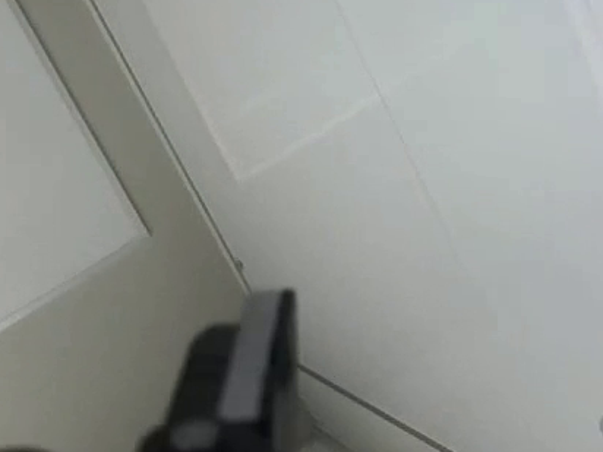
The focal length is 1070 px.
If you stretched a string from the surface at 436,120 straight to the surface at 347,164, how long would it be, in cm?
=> From the surface at 436,120 to the surface at 347,164 it is 34 centimeters.
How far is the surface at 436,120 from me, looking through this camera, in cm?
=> The distance between the lens and the surface at 436,120 is 128 centimeters.
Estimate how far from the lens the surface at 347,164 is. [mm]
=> The surface at 347,164 is at a depth of 1598 millimeters.
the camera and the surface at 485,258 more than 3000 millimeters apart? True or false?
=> false
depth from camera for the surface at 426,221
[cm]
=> Measured from the camera, the surface at 426,221 is 147 centimeters away.
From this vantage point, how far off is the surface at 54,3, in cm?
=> The z-distance from the camera to the surface at 54,3 is 230 centimeters.
